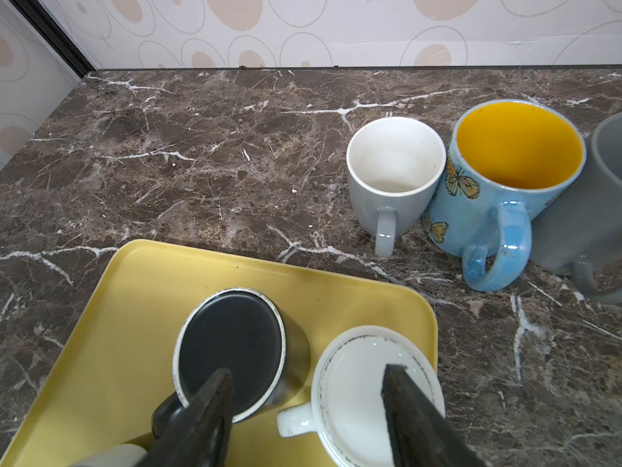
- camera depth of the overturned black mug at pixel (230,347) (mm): 177
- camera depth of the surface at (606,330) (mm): 229
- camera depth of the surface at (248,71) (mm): 487
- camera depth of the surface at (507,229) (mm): 178
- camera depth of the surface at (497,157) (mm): 246
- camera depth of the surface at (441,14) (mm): 388
